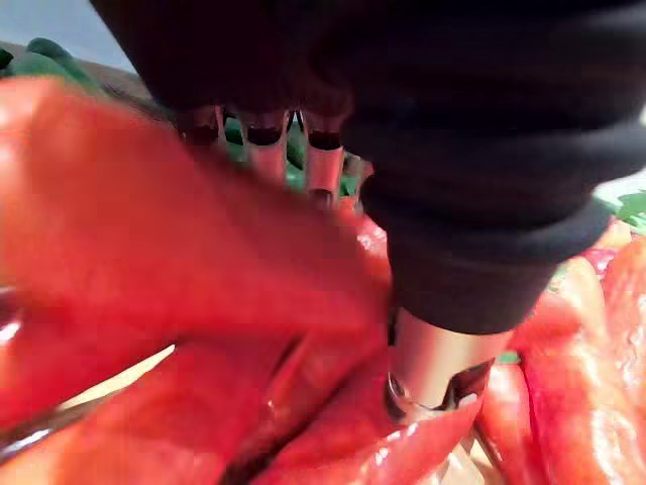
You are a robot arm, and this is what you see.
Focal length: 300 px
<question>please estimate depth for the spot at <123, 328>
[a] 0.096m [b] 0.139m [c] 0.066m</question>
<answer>b</answer>
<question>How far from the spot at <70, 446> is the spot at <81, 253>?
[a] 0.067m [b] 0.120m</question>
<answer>a</answer>
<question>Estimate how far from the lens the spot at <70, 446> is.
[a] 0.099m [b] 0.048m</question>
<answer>a</answer>
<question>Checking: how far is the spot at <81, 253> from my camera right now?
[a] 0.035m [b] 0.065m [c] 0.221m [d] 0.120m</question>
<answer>d</answer>
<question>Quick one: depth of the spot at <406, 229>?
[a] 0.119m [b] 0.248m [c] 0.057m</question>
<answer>c</answer>
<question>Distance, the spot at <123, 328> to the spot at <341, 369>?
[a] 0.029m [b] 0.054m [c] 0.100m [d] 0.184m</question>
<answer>c</answer>
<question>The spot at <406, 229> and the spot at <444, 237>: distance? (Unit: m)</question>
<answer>0.008m</answer>
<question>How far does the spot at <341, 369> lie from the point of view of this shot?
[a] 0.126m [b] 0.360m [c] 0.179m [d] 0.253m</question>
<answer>a</answer>
